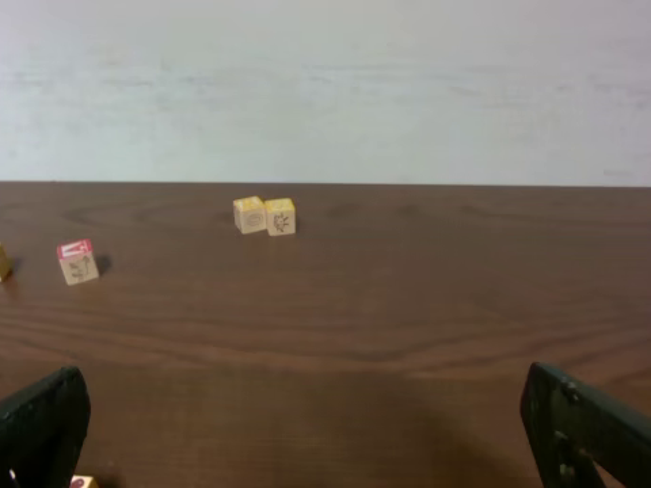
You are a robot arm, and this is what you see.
Is the surface at 250,369 more remote from the camera than the surface at 353,439?

Yes

What's the camera depth reading for the surface at 570,307? Report lengths in m. Reply in plain English.

The distance from the camera to the surface at 570,307 is 0.389 metres.

Can you tell how far the surface at 619,366 is from the camera? Report lengths in m. Reply in plain English.

The camera is separated from the surface at 619,366 by 0.332 metres.

what is distance between the surface at 434,439 and the surface at 250,369
Report lengths in m. Reply in plain English.

Between the surface at 434,439 and the surface at 250,369, the distance is 0.133 metres.

How distant is the surface at 189,65 from the surface at 570,307? Report lengths in m. Reply in plain English.

The actual distance between the surface at 570,307 and the surface at 189,65 is close to 0.483 metres.

